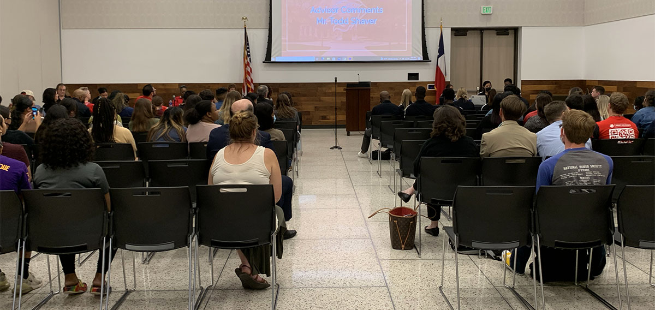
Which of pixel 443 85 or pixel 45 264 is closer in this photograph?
pixel 45 264

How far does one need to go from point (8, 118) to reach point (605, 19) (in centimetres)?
1286

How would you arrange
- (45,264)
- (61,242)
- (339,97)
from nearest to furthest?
(61,242) → (45,264) → (339,97)

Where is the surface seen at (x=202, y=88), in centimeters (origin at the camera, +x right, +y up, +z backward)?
(-316, 169, -1415)

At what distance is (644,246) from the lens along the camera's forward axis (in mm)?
3490

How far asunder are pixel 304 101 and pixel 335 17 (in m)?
2.25

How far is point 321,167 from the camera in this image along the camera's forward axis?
8797 mm

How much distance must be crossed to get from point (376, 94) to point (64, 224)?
11685 millimetres

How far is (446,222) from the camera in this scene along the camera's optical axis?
561 cm

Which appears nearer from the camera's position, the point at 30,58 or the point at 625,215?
the point at 625,215

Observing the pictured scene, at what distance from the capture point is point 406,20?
14000mm

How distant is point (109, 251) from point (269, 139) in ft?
5.23

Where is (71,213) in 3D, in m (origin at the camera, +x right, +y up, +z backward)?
(-1.54, -0.35, -3.35)

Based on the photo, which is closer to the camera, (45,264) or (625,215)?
(625,215)

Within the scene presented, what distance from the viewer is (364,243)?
4.98 m

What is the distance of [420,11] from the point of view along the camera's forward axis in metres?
14.0

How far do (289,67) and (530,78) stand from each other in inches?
247

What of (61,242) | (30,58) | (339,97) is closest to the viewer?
(61,242)

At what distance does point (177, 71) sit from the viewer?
1407 centimetres

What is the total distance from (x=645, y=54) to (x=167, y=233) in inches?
460

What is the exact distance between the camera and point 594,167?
3635 millimetres

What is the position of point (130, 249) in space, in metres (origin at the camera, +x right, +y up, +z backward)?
(-1.23, -0.59, -3.48)

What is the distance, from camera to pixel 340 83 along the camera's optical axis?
47.4 feet
